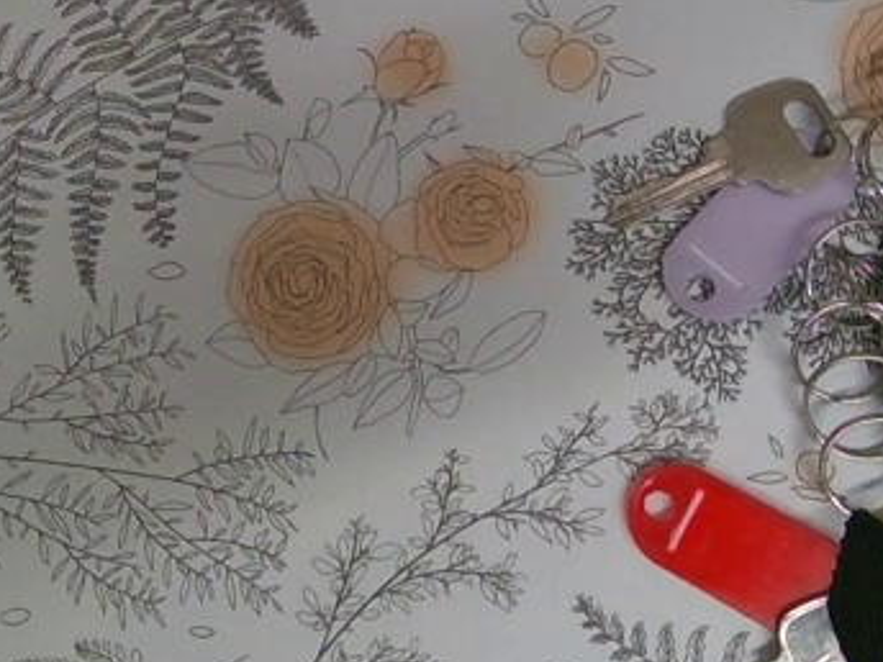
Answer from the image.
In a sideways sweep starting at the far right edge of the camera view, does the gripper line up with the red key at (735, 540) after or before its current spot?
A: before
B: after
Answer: A
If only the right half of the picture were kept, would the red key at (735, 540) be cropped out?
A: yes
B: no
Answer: B
